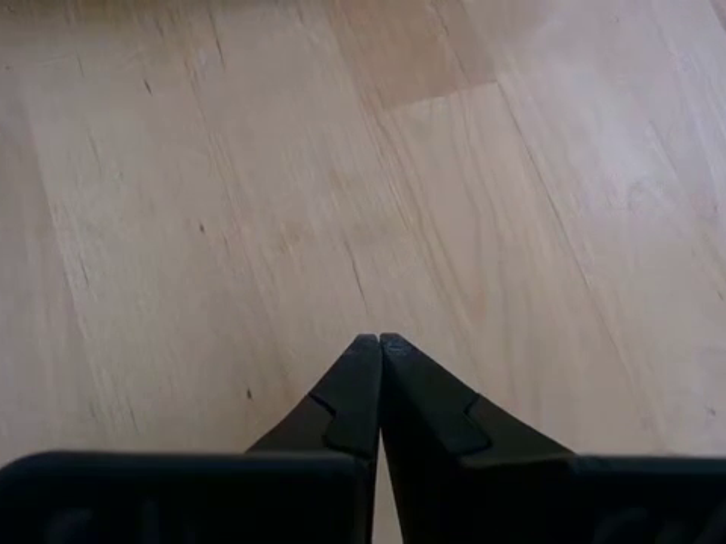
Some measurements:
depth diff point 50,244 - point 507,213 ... -1.0 inches.
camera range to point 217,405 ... 4.8 inches.
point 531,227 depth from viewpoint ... 5.9 inches.
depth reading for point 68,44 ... 5.5 inches.
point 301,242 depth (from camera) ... 5.4 inches.
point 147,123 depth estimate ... 5.4 inches.
